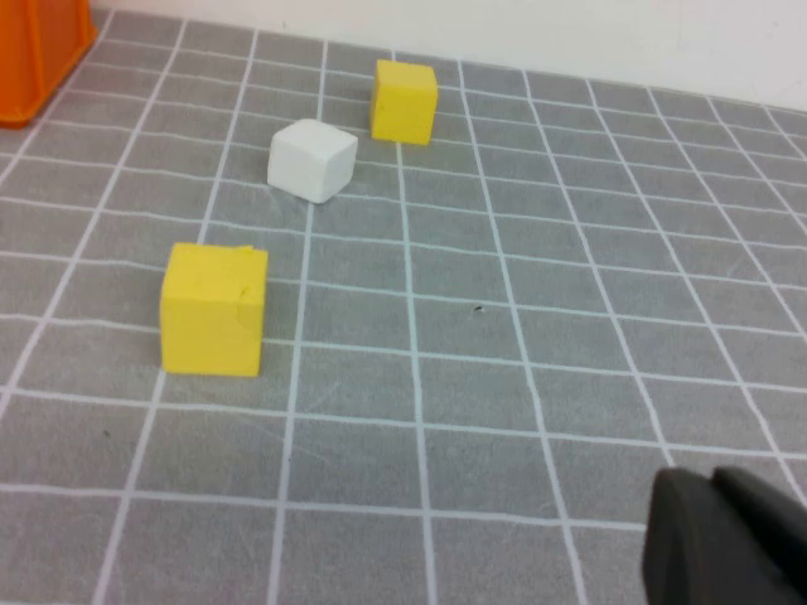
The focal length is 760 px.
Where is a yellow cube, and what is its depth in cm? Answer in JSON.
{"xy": [214, 284], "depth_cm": 27.6}
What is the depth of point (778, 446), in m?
0.32
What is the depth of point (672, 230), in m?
0.44
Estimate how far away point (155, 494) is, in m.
0.25
